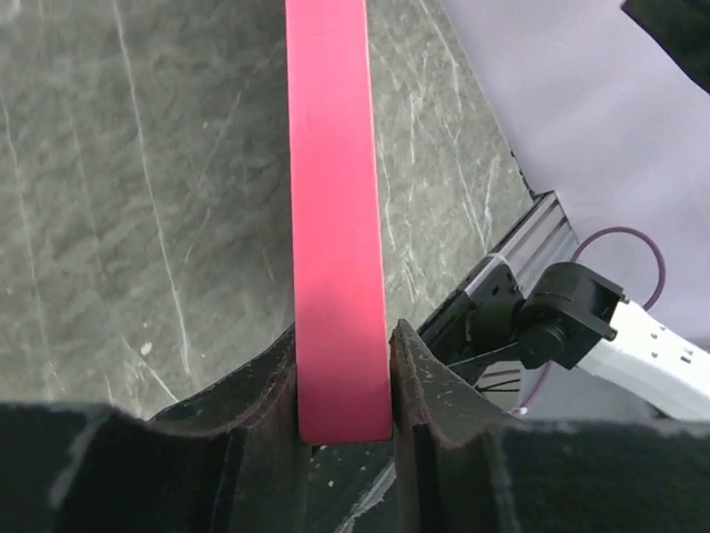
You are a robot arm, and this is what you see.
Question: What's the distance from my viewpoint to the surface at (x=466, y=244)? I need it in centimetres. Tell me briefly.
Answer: About 54.5 centimeters.

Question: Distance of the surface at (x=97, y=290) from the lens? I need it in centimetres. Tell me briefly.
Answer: Roughly 30.7 centimeters from the viewpoint.

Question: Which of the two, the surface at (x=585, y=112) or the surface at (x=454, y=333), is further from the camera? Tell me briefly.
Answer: I think the surface at (x=585, y=112).

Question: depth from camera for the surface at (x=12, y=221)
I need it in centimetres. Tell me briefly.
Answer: It's roughly 28.6 centimeters from the lens.

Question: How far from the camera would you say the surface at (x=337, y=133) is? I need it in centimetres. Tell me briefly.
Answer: Somewhere near 11.6 centimeters.

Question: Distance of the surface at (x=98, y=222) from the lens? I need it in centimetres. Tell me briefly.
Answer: The depth is 31.4 centimeters.

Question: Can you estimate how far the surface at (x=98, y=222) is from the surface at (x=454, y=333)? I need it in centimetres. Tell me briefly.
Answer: My estimate is 33.4 centimeters.

